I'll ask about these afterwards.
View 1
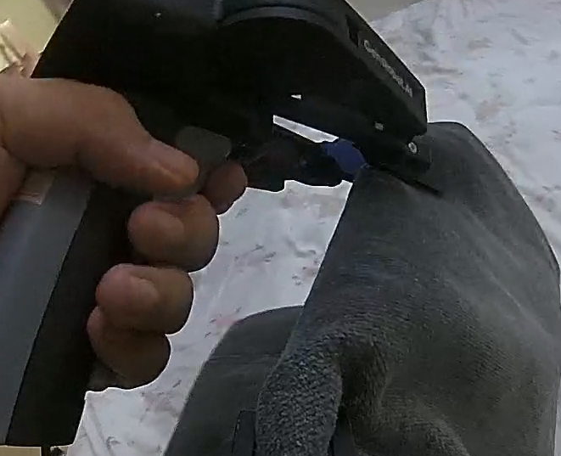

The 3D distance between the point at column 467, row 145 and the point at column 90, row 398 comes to 48 cm.
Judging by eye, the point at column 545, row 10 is 90 cm from the camera.
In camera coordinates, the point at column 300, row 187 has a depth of 69 cm.
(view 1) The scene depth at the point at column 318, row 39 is 13 cm.
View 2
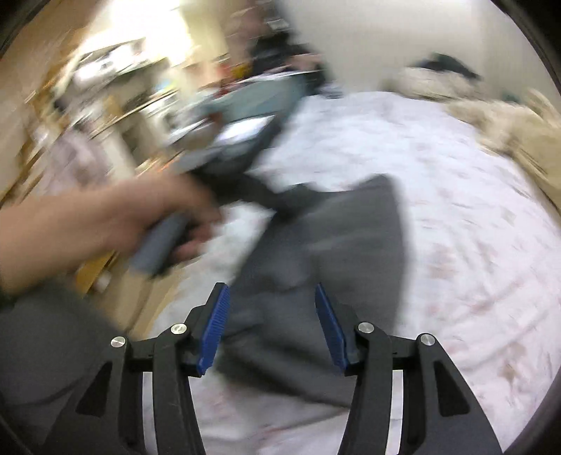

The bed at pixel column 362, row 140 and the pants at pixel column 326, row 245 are 48 cm apart.
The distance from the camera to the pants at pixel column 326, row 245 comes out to 27 cm.
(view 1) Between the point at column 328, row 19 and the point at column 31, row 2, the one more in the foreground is the point at column 328, row 19.
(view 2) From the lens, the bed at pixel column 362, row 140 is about 58 cm away.
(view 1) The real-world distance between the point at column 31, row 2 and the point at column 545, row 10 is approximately 309 cm.
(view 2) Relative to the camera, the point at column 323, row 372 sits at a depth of 18 cm.
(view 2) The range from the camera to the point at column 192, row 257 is 20 cm.
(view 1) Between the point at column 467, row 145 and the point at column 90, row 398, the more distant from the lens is the point at column 90, row 398.
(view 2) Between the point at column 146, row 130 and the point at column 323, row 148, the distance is 256 cm.
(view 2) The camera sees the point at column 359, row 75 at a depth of 114 cm.
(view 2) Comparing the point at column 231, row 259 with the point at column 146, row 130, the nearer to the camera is the point at column 231, row 259.
